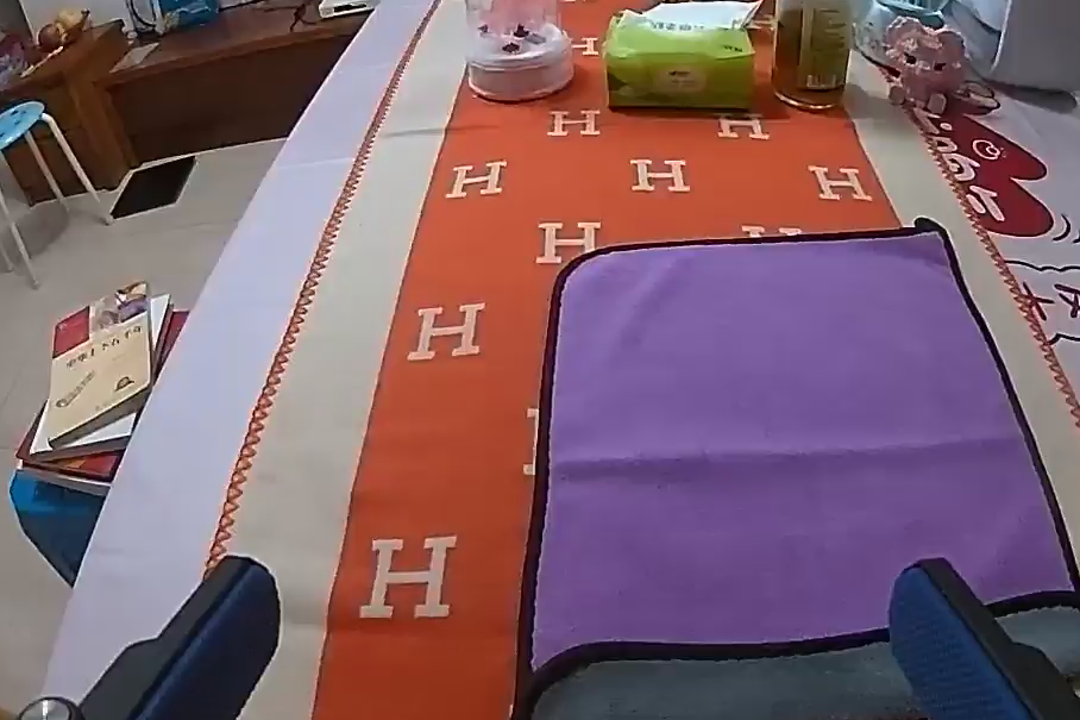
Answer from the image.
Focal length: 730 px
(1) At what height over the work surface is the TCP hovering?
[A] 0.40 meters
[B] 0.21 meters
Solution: B
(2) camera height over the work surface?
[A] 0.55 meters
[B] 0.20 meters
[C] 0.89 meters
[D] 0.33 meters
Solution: D
